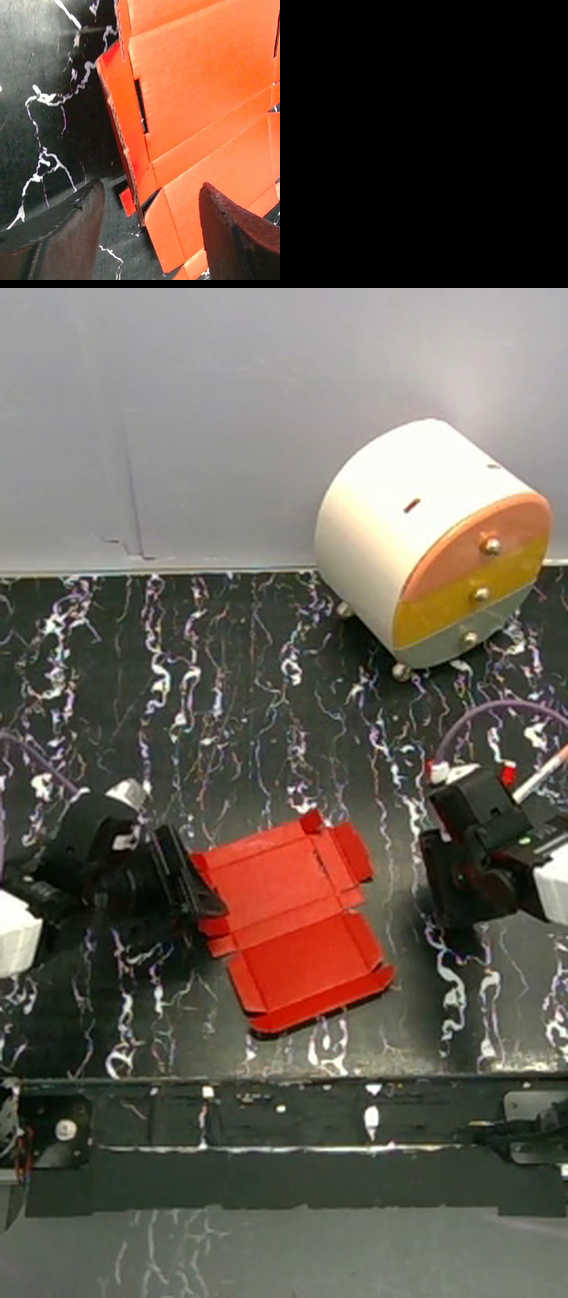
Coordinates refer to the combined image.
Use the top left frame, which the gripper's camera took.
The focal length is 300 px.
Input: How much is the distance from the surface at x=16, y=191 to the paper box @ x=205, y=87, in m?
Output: around 0.120m
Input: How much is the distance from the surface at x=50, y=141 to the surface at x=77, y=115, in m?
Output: around 0.017m
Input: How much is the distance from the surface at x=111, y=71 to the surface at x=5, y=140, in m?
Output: around 0.055m
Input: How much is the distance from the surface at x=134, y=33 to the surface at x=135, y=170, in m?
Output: around 0.074m
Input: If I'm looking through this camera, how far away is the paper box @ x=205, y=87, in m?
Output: around 0.181m
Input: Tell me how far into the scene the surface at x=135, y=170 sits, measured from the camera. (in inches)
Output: around 6.7in
